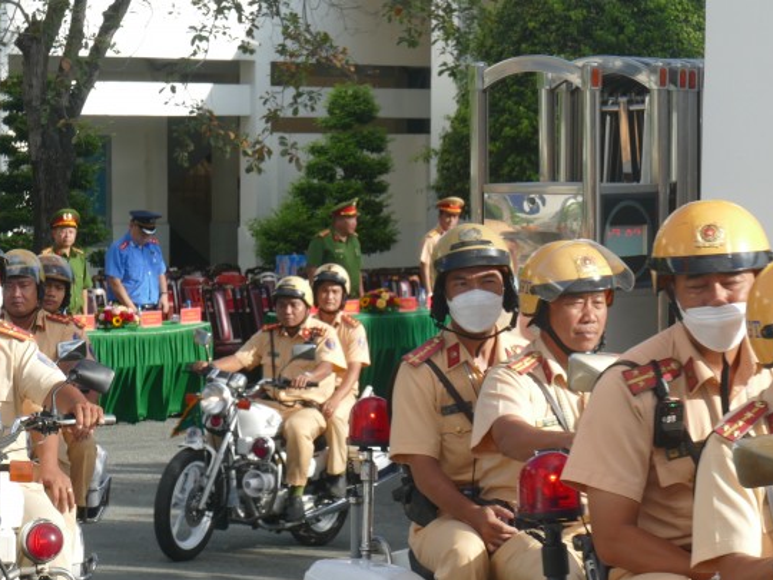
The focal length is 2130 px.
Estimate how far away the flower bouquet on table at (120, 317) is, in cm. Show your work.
Endpoints: (97, 318), (136, 314)
Real size ≈ 34.9 cm
Size in the image = sqrt((136 - 97)^2 + (318 - 314)^2) = 39 px
Distance from the camera = focal length * real size / size in the image = 2130 * 34.9 / 39 = 1906.1 cm
